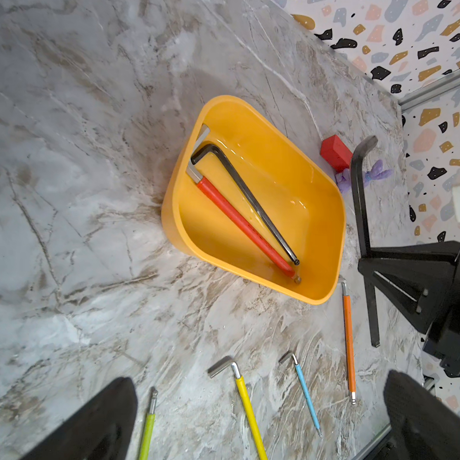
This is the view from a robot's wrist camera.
Query: Shift the hand to face the red block: how much over and up or down?
Result: 12.7 cm right and 1.0 cm up
Query: What advance is still needed to bring the fingertips level with the red block?
Result: 39.3 cm
